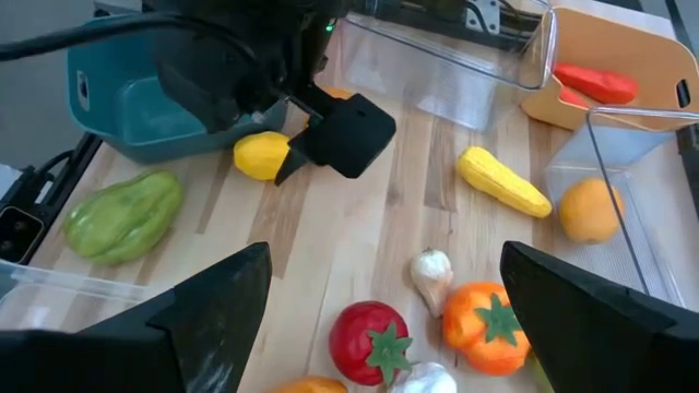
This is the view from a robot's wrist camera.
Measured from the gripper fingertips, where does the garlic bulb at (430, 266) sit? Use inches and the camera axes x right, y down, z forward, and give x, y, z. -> (2.5, 1.8, 9.0)
